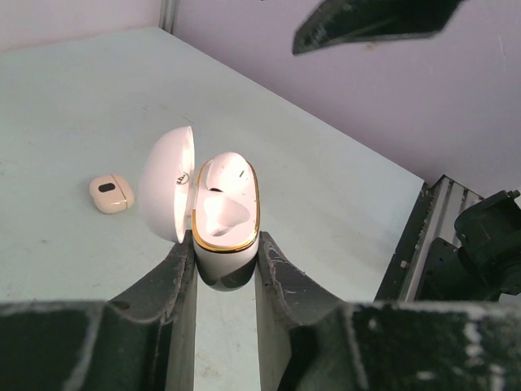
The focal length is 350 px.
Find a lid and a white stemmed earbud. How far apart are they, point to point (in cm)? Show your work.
Lid: pixel (169, 165), depth ≈ 11.4 cm
White stemmed earbud: pixel (227, 177), depth ≈ 12.8 cm
Gap across the image ≈ 1.9 cm
Depth gap = 12.8 - 11.4 = 1.4 cm
Distance = √(gap across the image² + depth gap²) = √(1.9² + 1.4²) = 2.4 cm
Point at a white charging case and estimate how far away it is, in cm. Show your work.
Pixel: (177, 203)
Edge pixels: (152, 150), (257, 251)
Apparent size = √((257 - 152)² + (251 - 150)²) = 146 px
Physical size ≈ 4.8 cm
Distance from the camera = focal length · physical size / apparent size = 350 · 4.8 / 146 = 11.5 cm
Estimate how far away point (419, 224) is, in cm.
57.0
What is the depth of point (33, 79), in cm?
56.3
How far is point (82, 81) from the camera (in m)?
0.596
